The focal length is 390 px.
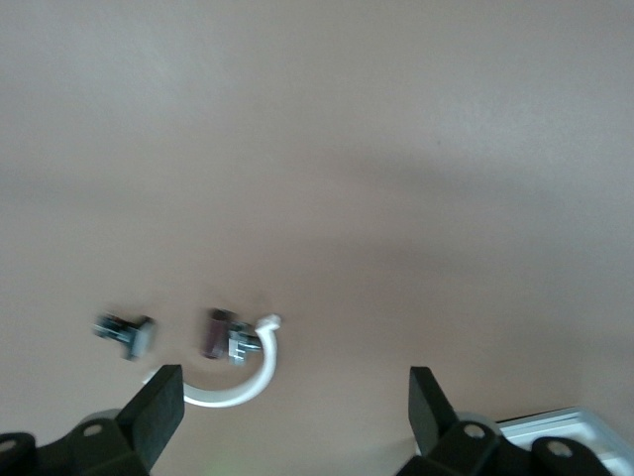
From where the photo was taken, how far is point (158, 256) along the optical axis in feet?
1.573

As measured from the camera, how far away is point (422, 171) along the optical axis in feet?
1.557

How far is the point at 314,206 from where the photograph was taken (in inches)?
18.77

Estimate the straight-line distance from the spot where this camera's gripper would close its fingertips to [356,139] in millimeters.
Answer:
348

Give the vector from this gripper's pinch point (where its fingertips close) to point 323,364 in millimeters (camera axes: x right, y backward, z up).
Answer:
(15, -389, -114)

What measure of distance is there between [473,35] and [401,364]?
1.440ft

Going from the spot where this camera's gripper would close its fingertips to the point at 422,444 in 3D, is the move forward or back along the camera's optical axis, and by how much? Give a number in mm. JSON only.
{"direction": "back", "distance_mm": 34}

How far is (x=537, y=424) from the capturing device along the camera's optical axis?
0.615 m

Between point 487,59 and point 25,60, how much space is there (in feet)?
1.650

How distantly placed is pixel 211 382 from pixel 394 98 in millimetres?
452

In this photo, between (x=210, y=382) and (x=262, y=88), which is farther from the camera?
(x=210, y=382)

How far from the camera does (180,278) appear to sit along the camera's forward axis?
49.2 centimetres

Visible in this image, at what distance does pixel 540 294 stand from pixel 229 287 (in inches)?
17.29

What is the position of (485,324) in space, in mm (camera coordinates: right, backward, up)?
(242, -558, -120)

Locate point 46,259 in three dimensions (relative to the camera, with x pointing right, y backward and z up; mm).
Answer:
(-336, -467, -21)

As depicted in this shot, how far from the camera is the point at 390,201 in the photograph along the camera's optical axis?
48.3 centimetres

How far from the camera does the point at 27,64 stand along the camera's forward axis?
1.308 feet

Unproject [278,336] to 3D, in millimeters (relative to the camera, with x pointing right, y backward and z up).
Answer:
(-57, -532, -131)

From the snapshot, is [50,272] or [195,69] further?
[50,272]

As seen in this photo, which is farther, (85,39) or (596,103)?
(596,103)

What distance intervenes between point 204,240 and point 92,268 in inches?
5.68

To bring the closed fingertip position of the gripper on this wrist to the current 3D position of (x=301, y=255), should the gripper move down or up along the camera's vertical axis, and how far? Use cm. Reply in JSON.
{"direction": "up", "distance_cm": 4.5}

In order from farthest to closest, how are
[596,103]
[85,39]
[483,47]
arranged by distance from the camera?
1. [596,103]
2. [483,47]
3. [85,39]

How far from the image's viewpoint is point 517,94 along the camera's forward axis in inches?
17.91

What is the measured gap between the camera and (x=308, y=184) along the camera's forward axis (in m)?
0.467

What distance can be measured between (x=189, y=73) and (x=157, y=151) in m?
0.094

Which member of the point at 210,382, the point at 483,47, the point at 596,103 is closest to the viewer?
the point at 483,47
